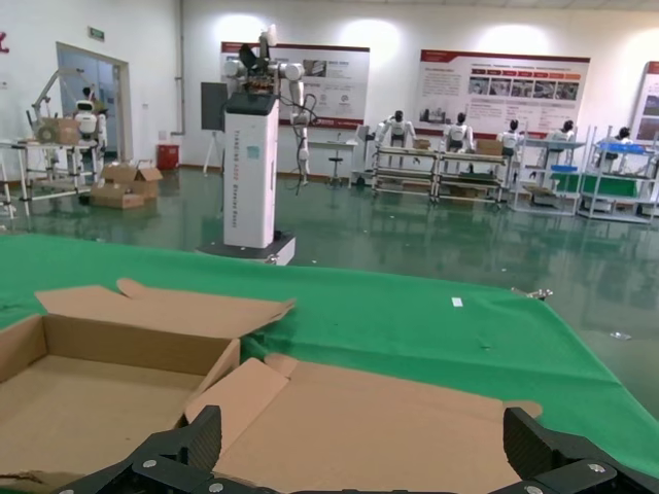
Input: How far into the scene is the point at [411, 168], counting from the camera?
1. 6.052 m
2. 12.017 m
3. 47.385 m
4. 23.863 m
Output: 1.
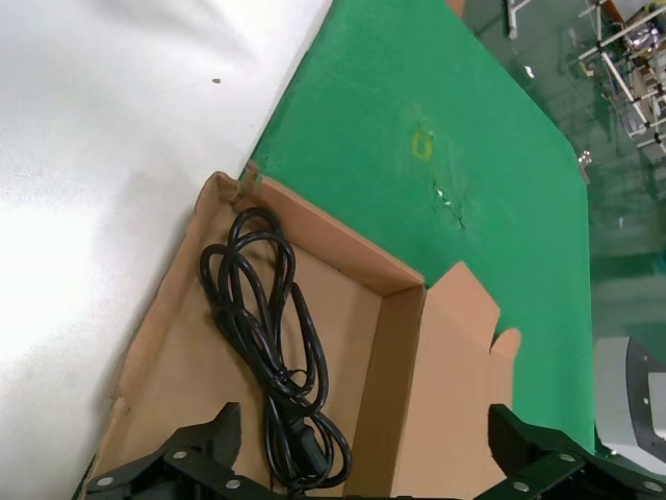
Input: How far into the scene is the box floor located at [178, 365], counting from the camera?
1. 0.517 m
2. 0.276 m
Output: 2.
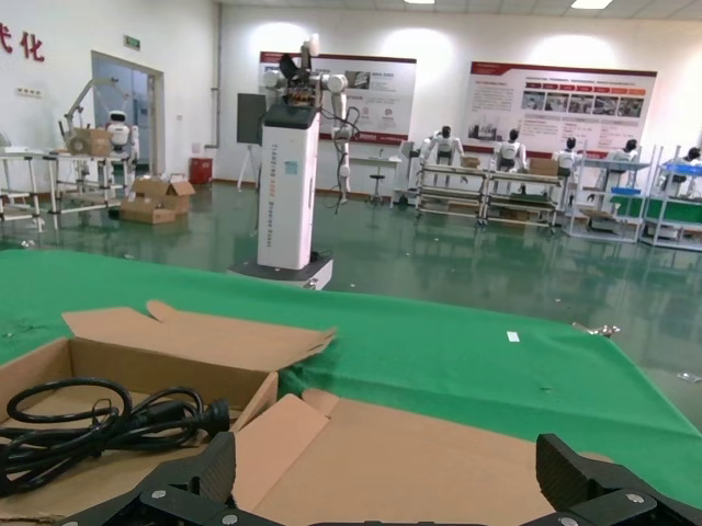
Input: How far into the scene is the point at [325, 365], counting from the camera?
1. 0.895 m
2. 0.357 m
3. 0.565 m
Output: 3.
